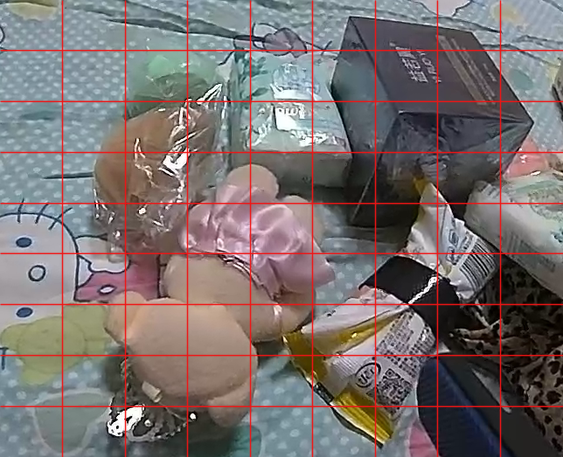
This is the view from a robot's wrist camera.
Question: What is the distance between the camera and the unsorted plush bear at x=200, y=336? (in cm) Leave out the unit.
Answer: 17.9

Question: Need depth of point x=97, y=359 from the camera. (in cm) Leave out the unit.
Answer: 20.0

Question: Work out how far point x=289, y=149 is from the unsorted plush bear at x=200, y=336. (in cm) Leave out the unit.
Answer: 10.0

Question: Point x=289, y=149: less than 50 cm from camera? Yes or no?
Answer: Yes.

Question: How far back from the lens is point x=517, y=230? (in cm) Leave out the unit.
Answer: 21.3

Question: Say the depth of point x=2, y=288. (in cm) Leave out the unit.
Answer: 20.5

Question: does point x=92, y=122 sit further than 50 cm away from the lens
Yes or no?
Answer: No.

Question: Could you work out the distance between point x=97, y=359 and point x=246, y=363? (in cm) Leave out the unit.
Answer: 6.3

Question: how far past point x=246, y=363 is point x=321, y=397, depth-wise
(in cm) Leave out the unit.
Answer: 3.0

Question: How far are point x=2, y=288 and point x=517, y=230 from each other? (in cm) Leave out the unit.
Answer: 22.0

